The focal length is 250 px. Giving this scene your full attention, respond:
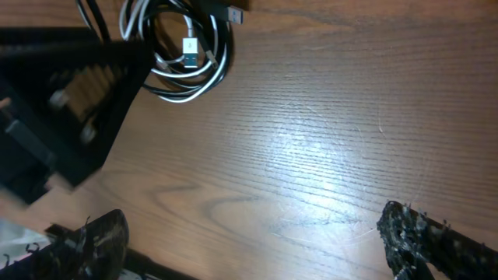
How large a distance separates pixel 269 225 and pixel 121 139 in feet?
0.773

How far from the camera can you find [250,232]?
1.076ft

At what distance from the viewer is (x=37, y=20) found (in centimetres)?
32.8

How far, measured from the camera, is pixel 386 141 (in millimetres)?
215

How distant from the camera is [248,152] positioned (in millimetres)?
278

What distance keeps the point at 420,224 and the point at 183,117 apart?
0.848ft

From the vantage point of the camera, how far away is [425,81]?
7.38 inches

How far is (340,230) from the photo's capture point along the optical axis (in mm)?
271

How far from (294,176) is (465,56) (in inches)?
6.62

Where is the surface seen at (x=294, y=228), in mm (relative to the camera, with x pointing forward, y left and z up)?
(296, -55, -105)

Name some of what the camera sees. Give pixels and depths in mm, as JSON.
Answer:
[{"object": "coil", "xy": [191, 54], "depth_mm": 233}]

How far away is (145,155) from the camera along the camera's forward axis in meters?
0.351

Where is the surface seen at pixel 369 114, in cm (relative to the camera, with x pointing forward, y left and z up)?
(21.3, -10.4, 2.0)

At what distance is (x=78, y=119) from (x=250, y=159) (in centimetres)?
18.4

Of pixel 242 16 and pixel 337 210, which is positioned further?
pixel 337 210

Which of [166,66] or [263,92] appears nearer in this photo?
[263,92]

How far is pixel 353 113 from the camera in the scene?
0.714ft

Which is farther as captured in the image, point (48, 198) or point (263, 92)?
point (48, 198)
